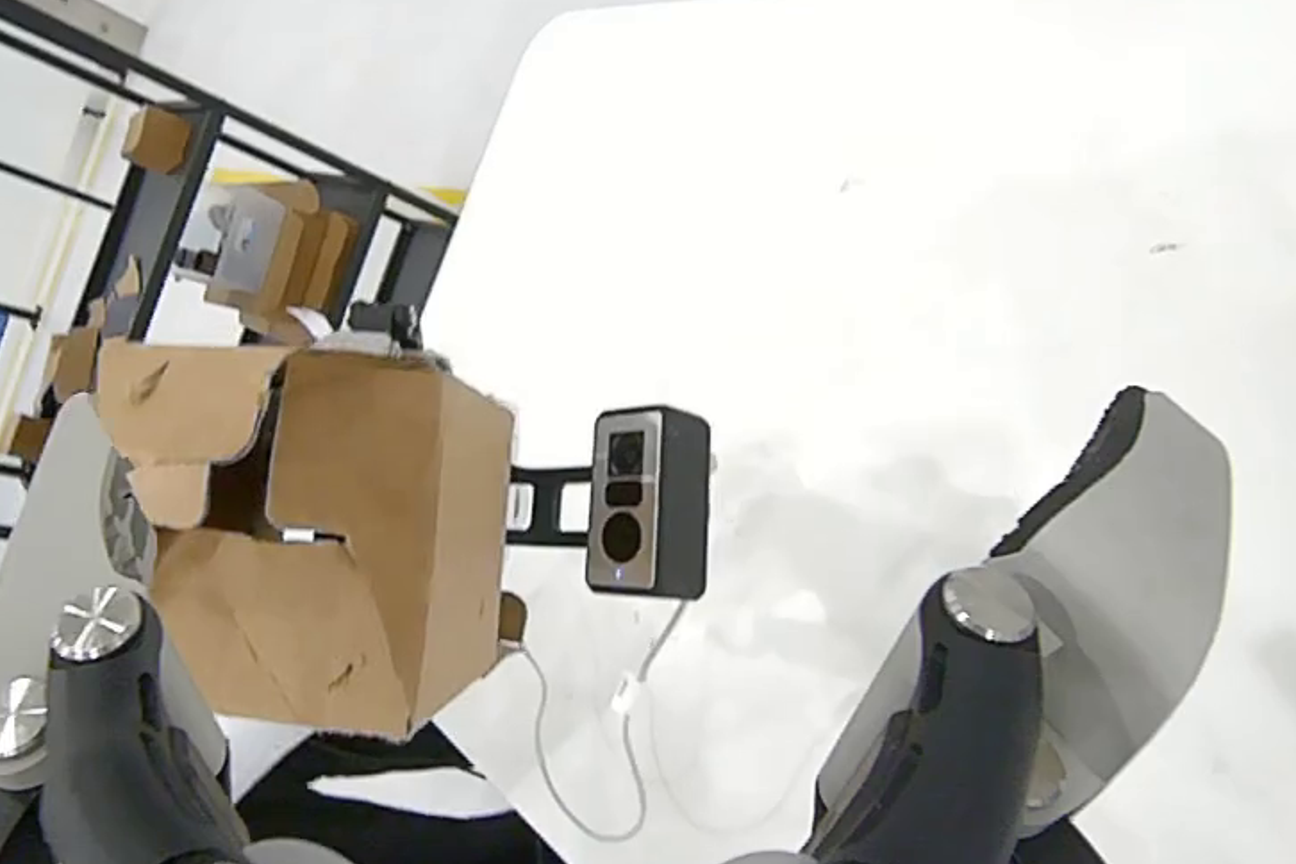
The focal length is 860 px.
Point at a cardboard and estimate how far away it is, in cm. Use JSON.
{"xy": [324, 495], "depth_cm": 18.8}
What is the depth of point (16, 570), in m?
0.10
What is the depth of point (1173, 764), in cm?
33.9
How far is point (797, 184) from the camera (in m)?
0.56
